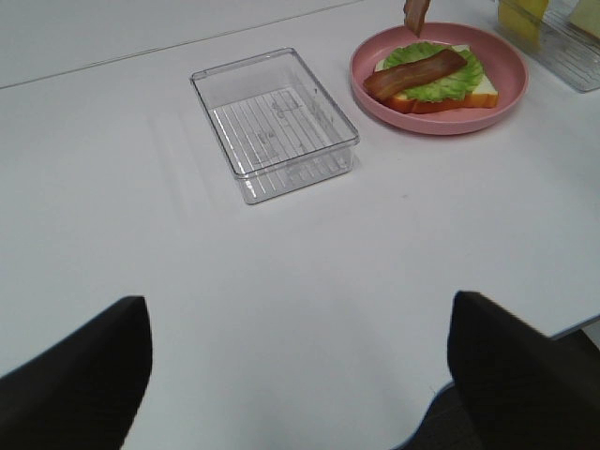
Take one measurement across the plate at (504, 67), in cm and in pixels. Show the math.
True size: about 20.3 cm
Edge pixels: (351, 78), (527, 78)
Size in the image = 527 - 351 = 176 px
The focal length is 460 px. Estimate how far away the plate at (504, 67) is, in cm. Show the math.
Depth = focal length * true size / size in the image = 460 * 20.3 / 176 = 53.1 cm
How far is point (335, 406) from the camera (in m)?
0.341
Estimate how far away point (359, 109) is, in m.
0.566
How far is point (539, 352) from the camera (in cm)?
8.7
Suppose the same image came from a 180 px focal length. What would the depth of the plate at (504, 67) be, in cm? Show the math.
Depth = focal length * true size / size in the image = 180 * 20.3 / 176 = 20.8 cm
